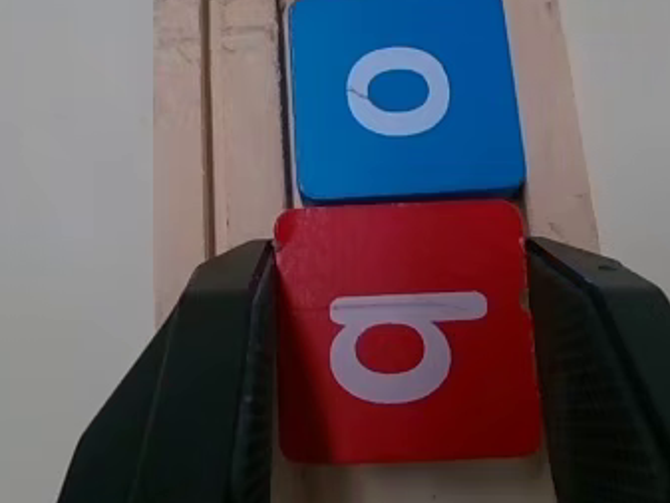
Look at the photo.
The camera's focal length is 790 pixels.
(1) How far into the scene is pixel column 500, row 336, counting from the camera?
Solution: 97 millimetres
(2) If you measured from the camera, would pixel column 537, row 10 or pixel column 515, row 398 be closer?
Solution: pixel column 515, row 398
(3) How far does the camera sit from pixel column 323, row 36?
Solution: 112 millimetres
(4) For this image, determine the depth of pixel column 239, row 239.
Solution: 112 millimetres
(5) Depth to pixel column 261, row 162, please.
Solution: 114 millimetres
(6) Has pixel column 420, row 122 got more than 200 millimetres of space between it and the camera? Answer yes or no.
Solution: no
